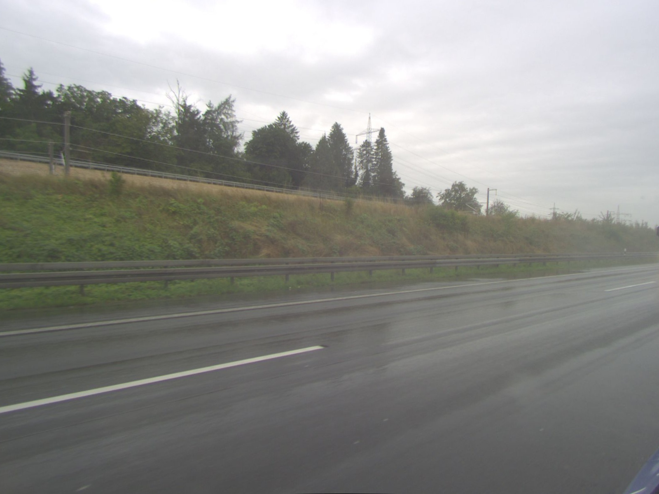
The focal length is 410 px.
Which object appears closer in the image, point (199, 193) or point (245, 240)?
point (245, 240)

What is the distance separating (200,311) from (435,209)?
74.5 feet

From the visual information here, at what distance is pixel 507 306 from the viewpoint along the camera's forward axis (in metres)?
9.05

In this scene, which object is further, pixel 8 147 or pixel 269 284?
pixel 8 147

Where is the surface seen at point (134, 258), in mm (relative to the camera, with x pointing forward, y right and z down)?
(13754, -6408, 352)

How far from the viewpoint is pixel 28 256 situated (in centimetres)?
1203

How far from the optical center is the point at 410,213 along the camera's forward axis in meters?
29.1

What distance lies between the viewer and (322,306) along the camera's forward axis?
30.5 feet

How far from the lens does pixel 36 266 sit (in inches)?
387

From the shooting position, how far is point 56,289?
1038cm

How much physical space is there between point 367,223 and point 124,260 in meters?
14.9

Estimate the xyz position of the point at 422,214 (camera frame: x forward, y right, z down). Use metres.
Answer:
(29.39, 6.79, -2.24)

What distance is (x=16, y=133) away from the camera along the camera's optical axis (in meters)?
66.5

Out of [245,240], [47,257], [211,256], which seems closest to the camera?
[47,257]

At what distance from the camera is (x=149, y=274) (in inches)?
441

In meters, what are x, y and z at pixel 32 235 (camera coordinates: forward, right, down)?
(12.71, -8.93, -0.35)

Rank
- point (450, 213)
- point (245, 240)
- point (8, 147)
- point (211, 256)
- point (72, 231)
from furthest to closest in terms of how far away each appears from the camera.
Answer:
point (8, 147) > point (450, 213) > point (245, 240) > point (211, 256) > point (72, 231)

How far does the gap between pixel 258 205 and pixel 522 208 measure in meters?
25.2

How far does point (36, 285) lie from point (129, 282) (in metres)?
2.97

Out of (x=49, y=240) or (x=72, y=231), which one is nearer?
(x=49, y=240)

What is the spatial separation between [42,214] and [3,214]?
1.09 meters

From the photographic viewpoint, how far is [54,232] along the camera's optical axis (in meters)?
13.2

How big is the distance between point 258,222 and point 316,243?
2.83 metres
